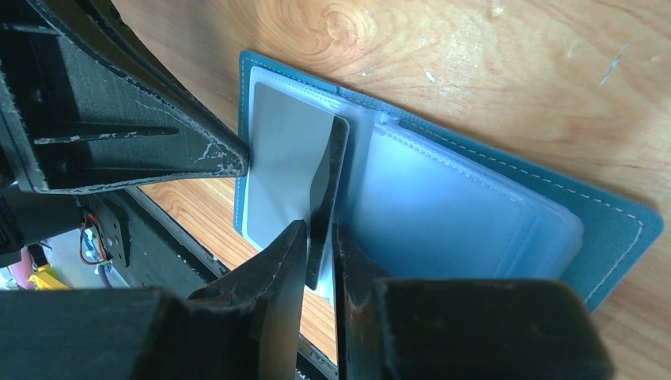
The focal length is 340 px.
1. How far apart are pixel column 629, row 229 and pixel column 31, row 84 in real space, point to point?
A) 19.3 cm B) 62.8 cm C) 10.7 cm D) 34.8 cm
A)
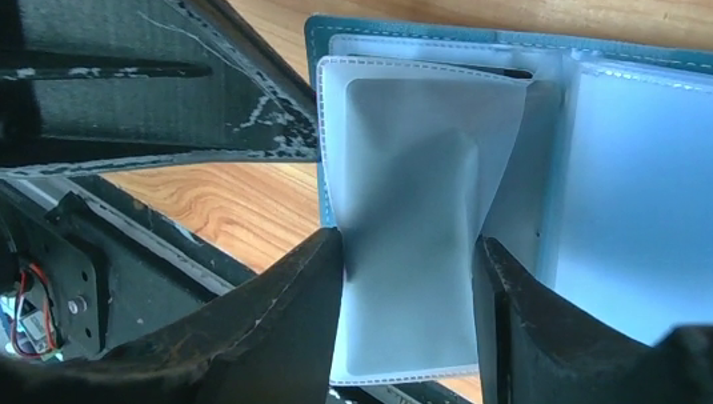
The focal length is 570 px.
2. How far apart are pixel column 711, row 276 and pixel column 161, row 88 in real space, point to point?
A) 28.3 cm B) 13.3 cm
B)
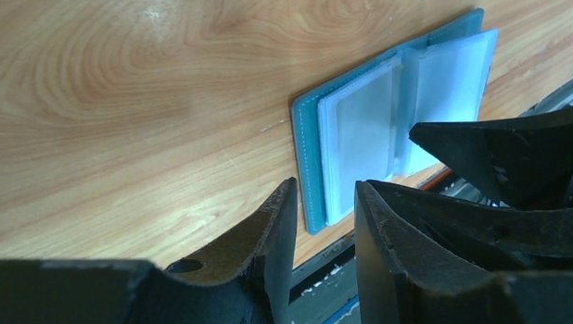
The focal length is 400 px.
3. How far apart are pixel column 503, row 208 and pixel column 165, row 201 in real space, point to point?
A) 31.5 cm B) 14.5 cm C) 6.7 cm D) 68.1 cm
B)
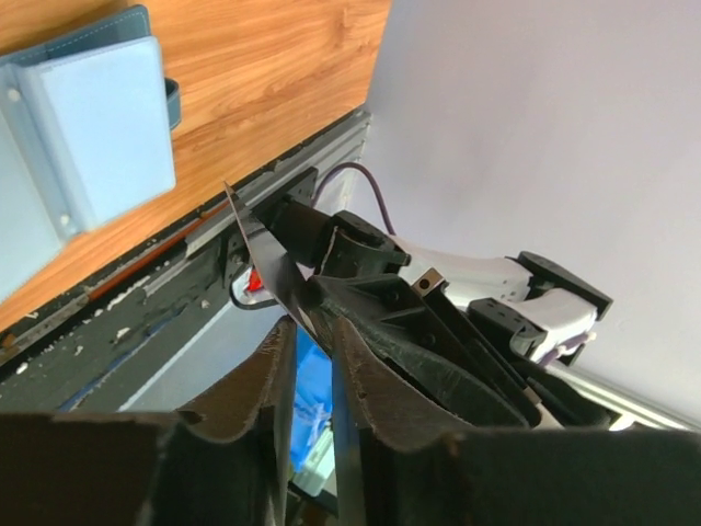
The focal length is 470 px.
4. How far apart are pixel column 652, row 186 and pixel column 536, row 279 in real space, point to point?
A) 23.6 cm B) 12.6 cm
A)
